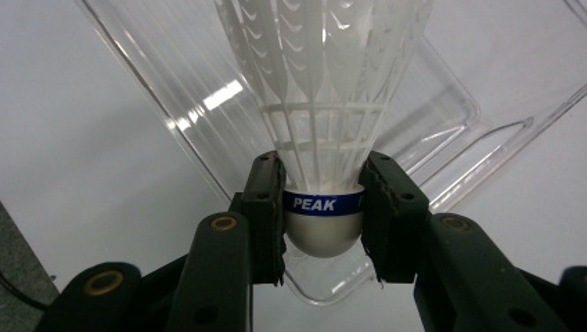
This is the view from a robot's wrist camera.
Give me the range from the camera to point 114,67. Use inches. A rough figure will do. 7 in
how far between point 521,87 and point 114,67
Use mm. 258 mm
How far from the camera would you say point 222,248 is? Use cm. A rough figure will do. 6 cm
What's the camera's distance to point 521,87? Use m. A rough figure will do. 0.20 m
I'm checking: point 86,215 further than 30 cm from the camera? No
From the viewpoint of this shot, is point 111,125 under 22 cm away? Yes
